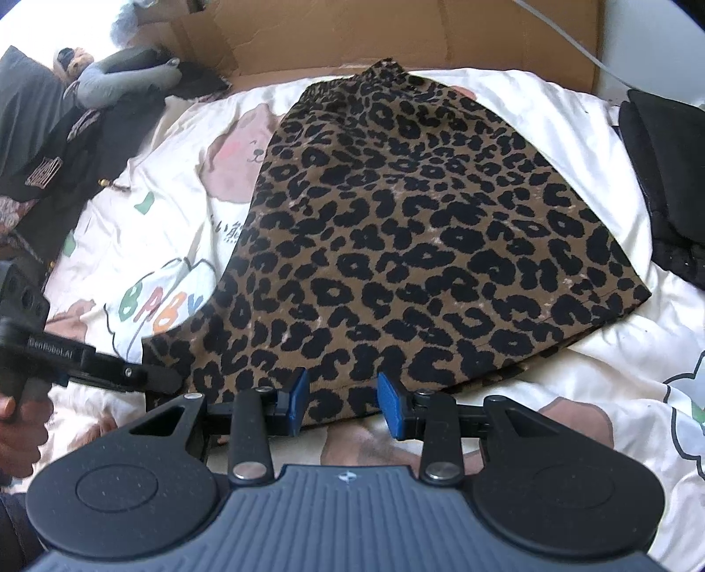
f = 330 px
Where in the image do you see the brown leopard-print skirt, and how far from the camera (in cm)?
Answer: (424, 245), 22.0 cm
